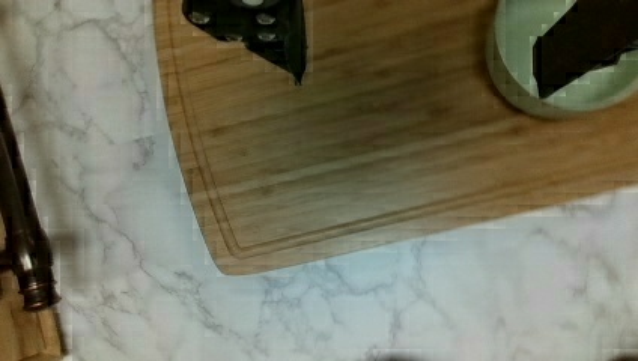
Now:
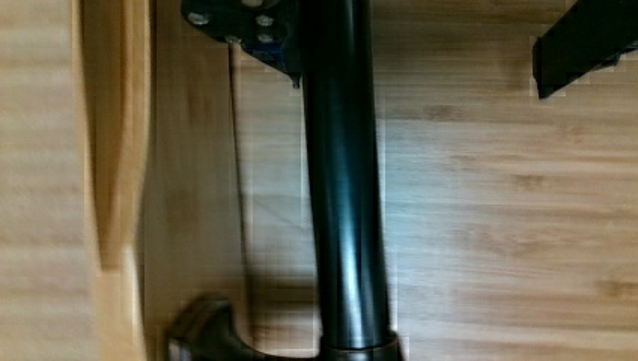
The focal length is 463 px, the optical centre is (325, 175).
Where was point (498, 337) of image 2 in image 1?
[392, 154]
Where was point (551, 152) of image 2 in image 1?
[391, 57]
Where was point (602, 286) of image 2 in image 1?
[435, 114]
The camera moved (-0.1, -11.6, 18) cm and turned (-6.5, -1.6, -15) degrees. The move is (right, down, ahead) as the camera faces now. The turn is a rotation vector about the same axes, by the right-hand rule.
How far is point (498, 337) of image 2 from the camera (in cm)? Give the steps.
Match in image 1: (392, 154)
Lens distortion: small
Corrected for the turn = (392, 154) rotated by (6.5, 1.6, 15) degrees = (416, 121)
Shift in y = 121 - 337 = -216 px
Pixels from centre = 121 - 175 = -54 px
Depth = (focal length × move down - pixels from centre × move ahead) / shift = (463 × (-11.6) - (-54) × 18) / (-216) = (-5370.8 - (-972)) / (-216) = -4398.8 / (-216) = 20.4 cm
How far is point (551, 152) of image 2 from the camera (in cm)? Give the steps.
Match in image 1: (391, 57)
Lens distortion: small
Corrected for the turn = (391, 57) rotated by (6.5, 1.6, 15) degrees = (443, 23)
Shift in y = 23 - 152 = -129 px
Pixels from centre = 23 - 175 = -152 px
Depth = (focal length × move down - pixels from centre × move ahead) / shift = (463 × (-11.6) - (-152) × 18) / (-129) = (-5370.8 - (-2736)) / (-129) = -2634.8 / (-129) = 20.4 cm
